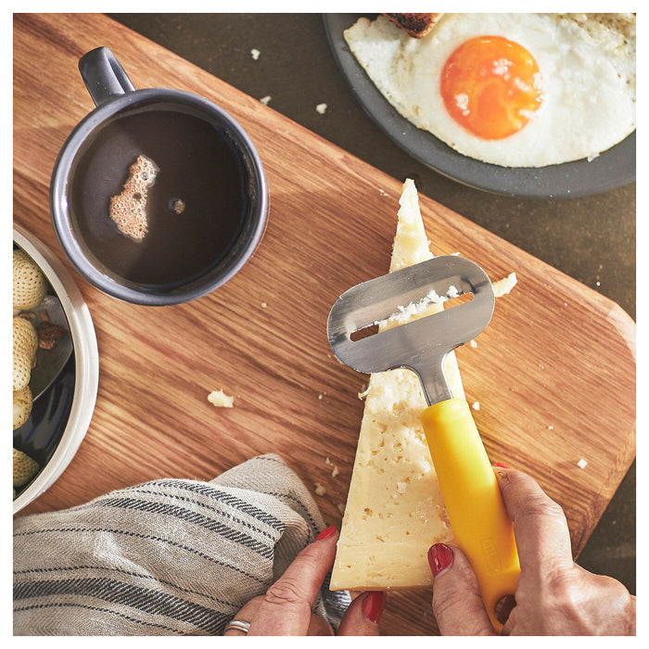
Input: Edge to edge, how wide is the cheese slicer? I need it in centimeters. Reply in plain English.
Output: In reality, the cheese slicer is 5.6 cm wide.
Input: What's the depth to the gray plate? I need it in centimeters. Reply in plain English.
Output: From the lens, the gray plate is about 38.5 cm away.
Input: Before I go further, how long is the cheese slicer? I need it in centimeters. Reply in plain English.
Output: End to end, the cheese slicer spans about 14.8 cm.
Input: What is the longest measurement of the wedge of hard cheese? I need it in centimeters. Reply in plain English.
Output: The length of the wedge of hard cheese is about 17.3 cm.
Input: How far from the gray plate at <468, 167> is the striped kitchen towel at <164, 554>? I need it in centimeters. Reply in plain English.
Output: The striped kitchen towel at <164, 554> and the gray plate at <468, 167> sit about 21.5 cm from each other.
